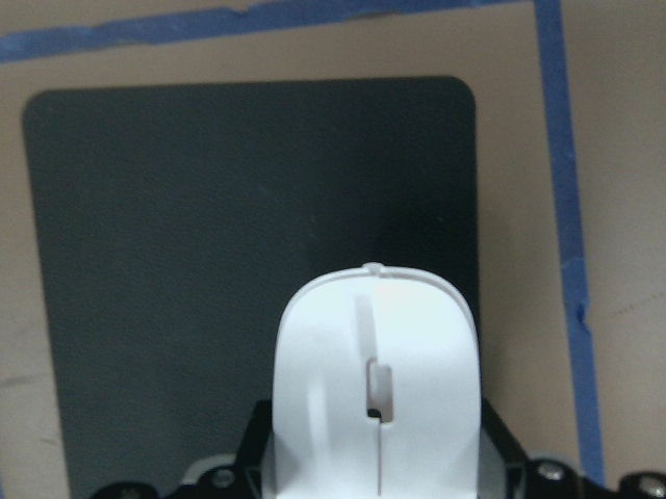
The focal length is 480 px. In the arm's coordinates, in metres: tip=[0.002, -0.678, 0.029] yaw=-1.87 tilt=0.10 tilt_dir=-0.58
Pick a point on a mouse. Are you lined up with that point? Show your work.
Mouse: at (376, 385)
Going straight down, the gripper lands at: (370, 423)
Offset right in the image ≈ -0.001 m
Offset up in the image ≈ 0.023 m
Image right, in the arm's axes = (cos(yaw), sin(yaw)) = (cos(-1.87), sin(-1.87)) = (-0.295, -0.956)
Image up, in the arm's axes = (-sin(yaw), cos(yaw)) = (0.956, -0.295)
Move = offset right * image right + offset up * image up = -0.001 * (-0.295, -0.956) + 0.023 * (0.956, -0.295) = (0.022, -0.006) m
New position = tip + move = (0.002, -0.678) + (0.022, -0.006) = (0.024, -0.684) m
Distance to move = sqrt(0.022^2 + (-0.006)^2) = 0.023 m
Lined up (within 0.02 m)? 0.023 >= 0.02, so no
